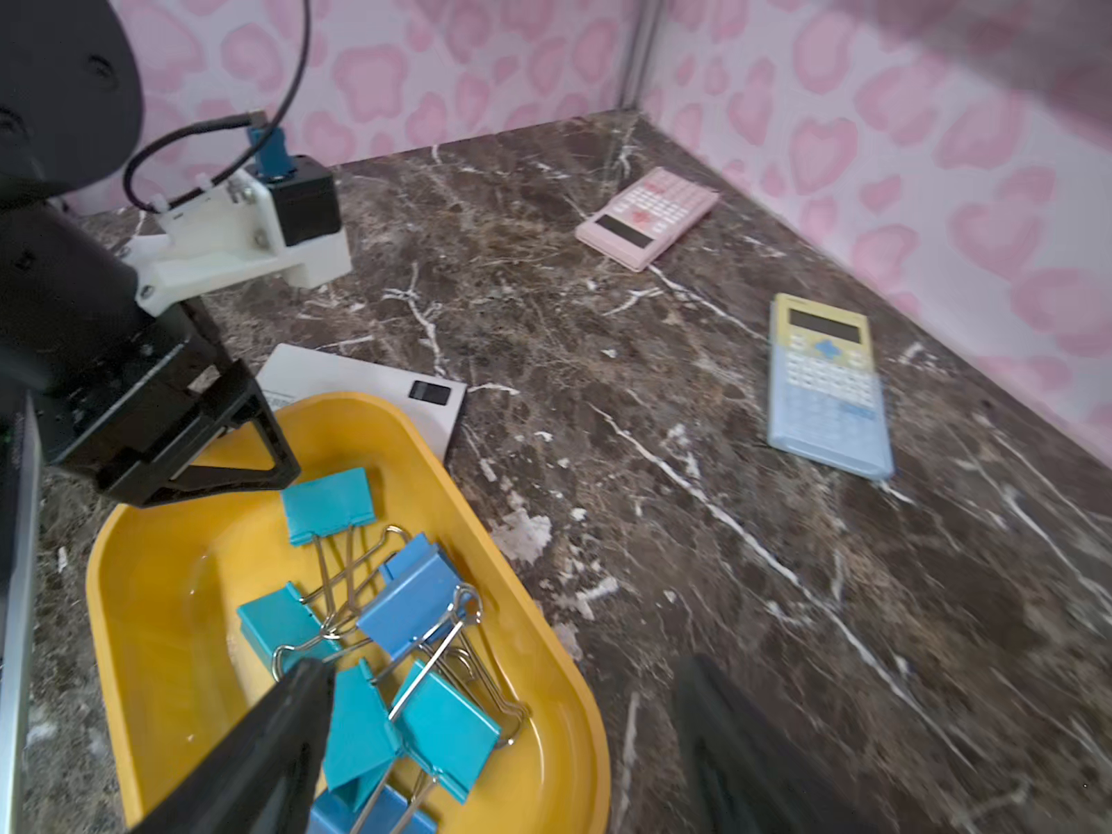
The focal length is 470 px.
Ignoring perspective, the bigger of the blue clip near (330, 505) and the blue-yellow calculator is the blue-yellow calculator.
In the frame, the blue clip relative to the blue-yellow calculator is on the left.
